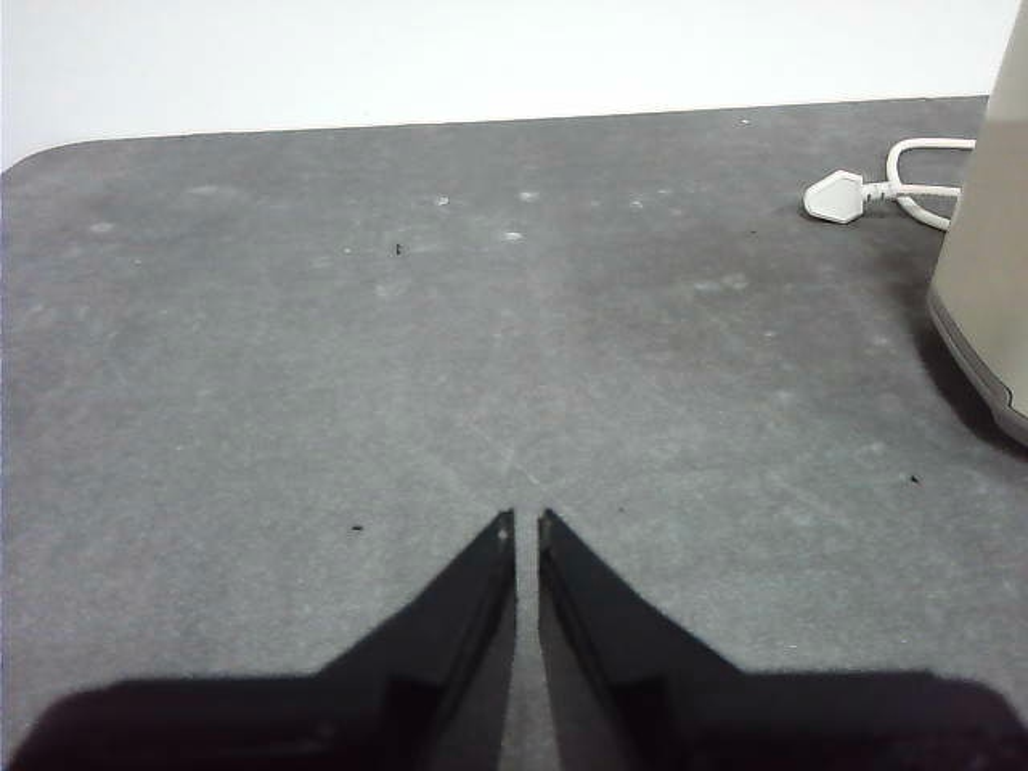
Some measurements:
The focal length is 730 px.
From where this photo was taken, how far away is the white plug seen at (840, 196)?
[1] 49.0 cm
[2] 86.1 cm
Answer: [1]
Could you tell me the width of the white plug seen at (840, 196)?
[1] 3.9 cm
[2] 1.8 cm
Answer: [1]
